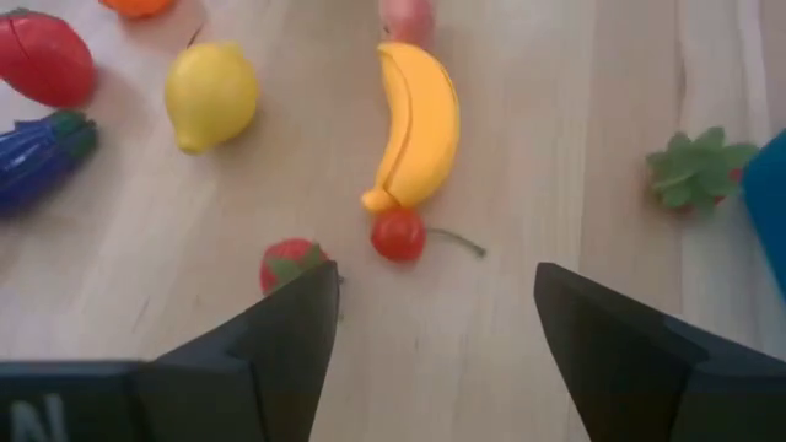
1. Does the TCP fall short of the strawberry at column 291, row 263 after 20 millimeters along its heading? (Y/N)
Y
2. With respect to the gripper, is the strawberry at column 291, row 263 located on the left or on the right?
Left, as far as I can tell.
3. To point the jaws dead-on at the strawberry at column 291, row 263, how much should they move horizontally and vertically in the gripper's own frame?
You'd move 53 millimeters to the left and 20 millimeters down.
